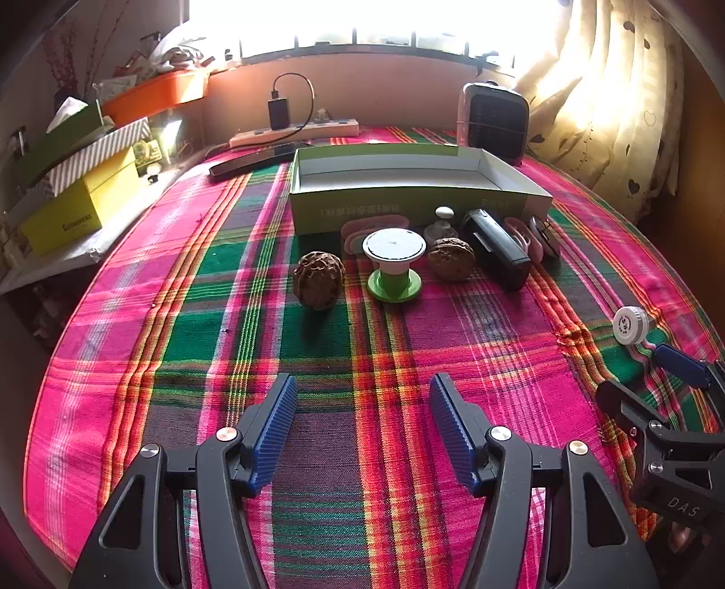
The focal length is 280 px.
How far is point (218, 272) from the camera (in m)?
0.183
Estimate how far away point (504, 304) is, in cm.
16.1
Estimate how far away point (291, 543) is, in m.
0.076
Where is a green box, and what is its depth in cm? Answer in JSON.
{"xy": [456, 174], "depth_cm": 30.9}
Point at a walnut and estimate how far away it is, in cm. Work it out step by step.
Location: (318, 277)
Edge pixels: (312, 308), (323, 252)
Span in the image = √((323 − 312)² + (308 − 252)²) = 57 px
Actual span ≈ 3.0 cm
Depth = focal length × actual span ÷ span in the image = 280 × 3.0 ÷ 57 = 14.7 cm
